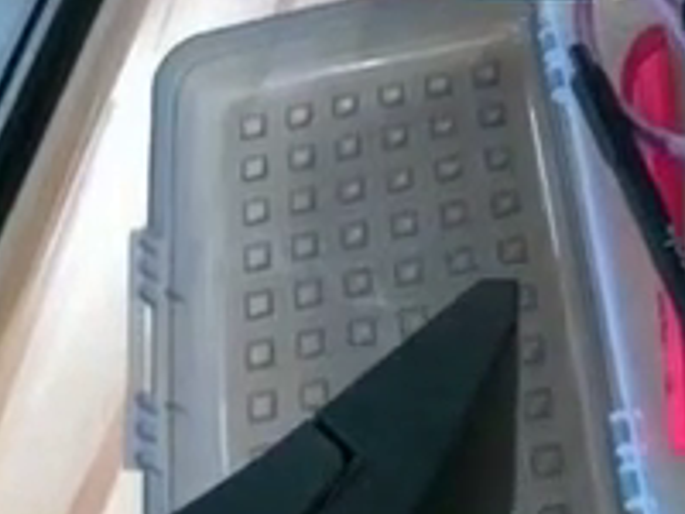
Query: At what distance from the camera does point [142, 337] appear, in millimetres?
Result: 412 millimetres
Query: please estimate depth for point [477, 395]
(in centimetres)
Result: 8.0 centimetres
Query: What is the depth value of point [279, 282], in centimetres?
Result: 39.4 centimetres
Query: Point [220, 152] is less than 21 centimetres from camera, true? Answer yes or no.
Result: no
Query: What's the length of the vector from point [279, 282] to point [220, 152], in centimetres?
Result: 6.5 centimetres
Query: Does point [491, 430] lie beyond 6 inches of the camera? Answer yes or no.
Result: no
